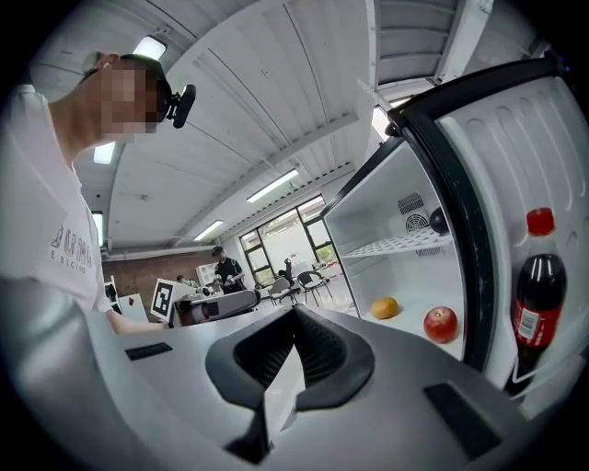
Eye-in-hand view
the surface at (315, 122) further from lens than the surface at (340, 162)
no
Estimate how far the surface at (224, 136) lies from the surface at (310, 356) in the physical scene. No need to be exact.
2.2 meters
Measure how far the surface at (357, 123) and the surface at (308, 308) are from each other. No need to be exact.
2.9 meters
